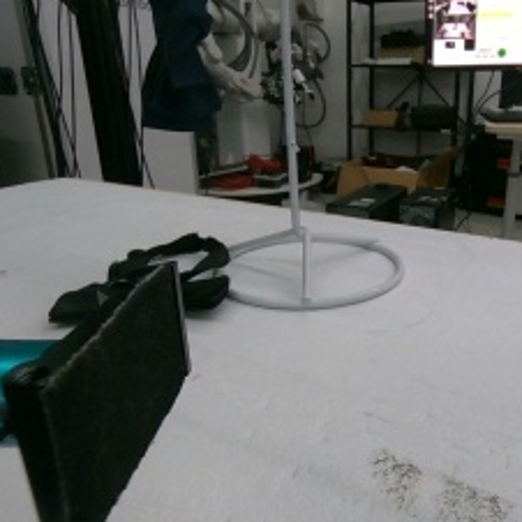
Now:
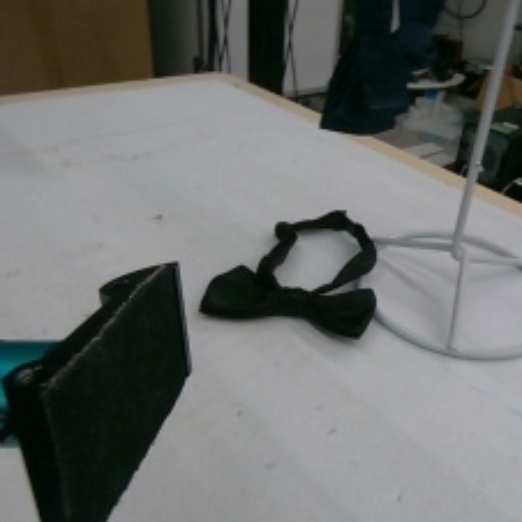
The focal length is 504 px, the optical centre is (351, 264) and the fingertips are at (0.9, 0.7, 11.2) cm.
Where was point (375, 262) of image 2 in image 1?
[228, 260]
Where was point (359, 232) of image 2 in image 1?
[210, 243]
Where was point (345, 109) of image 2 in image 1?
[158, 102]
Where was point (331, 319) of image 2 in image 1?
[189, 301]
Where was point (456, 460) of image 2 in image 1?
[318, 371]
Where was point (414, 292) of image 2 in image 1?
[270, 278]
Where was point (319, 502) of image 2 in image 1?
[186, 425]
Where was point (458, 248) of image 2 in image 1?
[299, 229]
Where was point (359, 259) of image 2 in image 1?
[211, 258]
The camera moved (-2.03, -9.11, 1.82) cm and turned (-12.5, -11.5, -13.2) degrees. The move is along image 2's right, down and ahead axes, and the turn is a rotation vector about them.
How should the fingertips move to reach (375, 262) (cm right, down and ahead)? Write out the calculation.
In image 1: (228, 260)
Lens distortion: small
With the camera's turn undone = (228, 260) rotated by (12.5, 11.5, 13.2) degrees = (346, 134)
Shift in y = 134 - 262 = -128 px
Pixels from centre = 134 - 264 = -130 px
Depth = (focal length * move down - pixels from centre * move ahead) / shift = (504 * (-9.11) - (-130) * 1.82) / (-128) = (-4591.44 - (-236.6)) / (-128) = -4354.84 / (-128) = 34.0 cm
Right of the camera = (x - centre x) * depth / focal length = (375 - 351) * 34.0 / 504 = 1.6 cm
Down from the camera = (y - centre y) * depth / focal length = (262 - 264) * 34.0 / 504 = -0.1 cm
Offset = (right, down, depth) - fingertips = (1.6, -0.1, 34.0) - (0.9, 0.7, 11.2) = (0.7, -0.8, 22.8) cm
Would the fingertips close on that exact spot? no
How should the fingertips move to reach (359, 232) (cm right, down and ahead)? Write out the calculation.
In image 1: (210, 243)
Lens distortion: small
With the camera's turn undone = (210, 243) rotated by (12.5, 11.5, 13.2) degrees = (332, 113)
Shift in y = 113 - 232 = -119 px
Pixels from centre = 113 - 264 = -151 px
Depth = (focal length * move down - pixels from centre * move ahead) / shift = (504 * (-9.11) - (-151) * 1.82) / (-119) = (-4591.44 - (-274.82)) / (-119) = -4316.62 / (-119) = 36.3 cm
Right of the camera = (x - centre x) * depth / focal length = (359 - 351) * 36.3 / 504 = 0.6 cm
Down from the camera = (y - centre y) * depth / focal length = (232 - 264) * 36.3 / 504 = -2.3 cm
Offset = (right, down, depth) - fingertips = (0.6, -2.3, 36.3) - (0.9, 0.7, 11.2) = (-0.3, -3.0, 25.1) cm
Would the fingertips close on that exact spot? no
